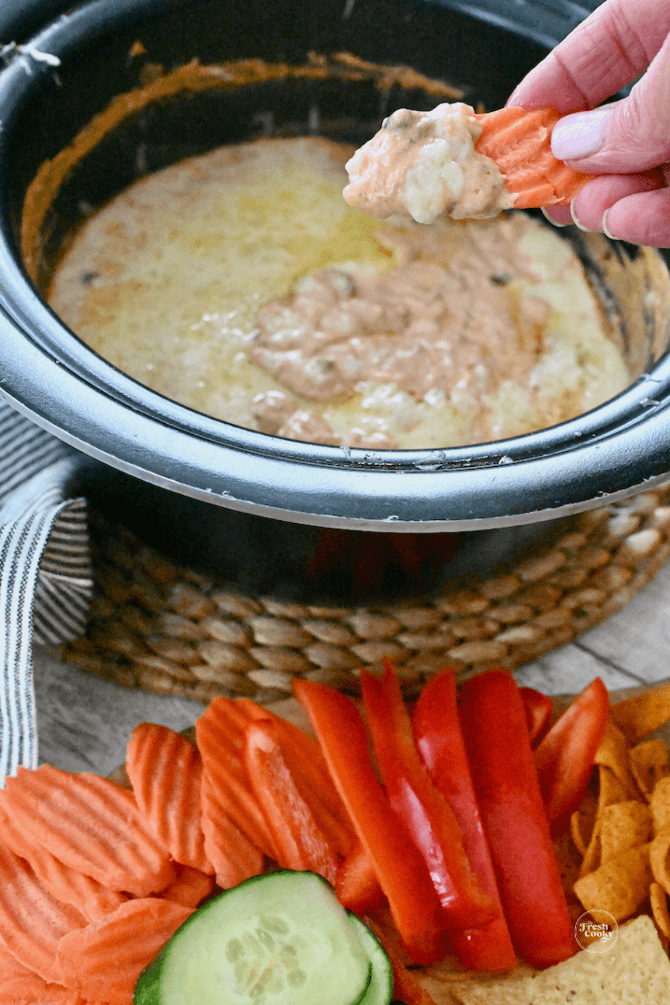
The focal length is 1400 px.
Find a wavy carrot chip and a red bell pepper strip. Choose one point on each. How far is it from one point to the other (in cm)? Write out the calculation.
Wavy carrot chip: at (170, 791), depth ~ 32.7 cm
Red bell pepper strip: at (515, 819), depth ~ 32.1 cm
Gap across the image ~ 8.0 cm
Depth gap = 32.7 - 32.1 = 0.6 cm
Straight-line distance = sqrt(gap across the image**2 + depth gap**2) = sqrt(8.0**2 + 0.6**2) = 8.0 cm
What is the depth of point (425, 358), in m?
0.397
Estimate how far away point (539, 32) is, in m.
0.399
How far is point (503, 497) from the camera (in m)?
0.291
